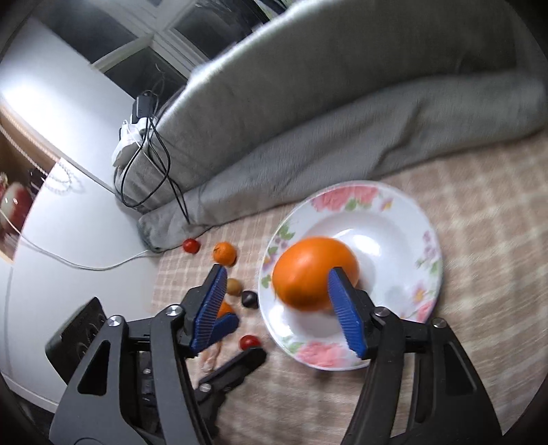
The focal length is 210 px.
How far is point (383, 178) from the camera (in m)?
0.223
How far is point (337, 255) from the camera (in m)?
0.157
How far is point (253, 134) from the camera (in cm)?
27.2
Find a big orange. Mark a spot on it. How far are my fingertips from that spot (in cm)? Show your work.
Where the fingertips would meet: at (276, 274), depth ≈ 12.9 cm
Big orange: at (299, 275), depth ≈ 15.0 cm
Forward = object depth − fingertip depth = 15.0 − 12.9 = 2.1 cm
Right of the fingertips ≈ 1.7 cm
Down from the fingertips ≈ 0.7 cm
Total distance = √(forward² + right² + down²) = √(2.1² + 1.7² + 0.7²) = 2.8 cm
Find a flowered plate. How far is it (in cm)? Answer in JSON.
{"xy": [393, 240], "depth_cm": 17.3}
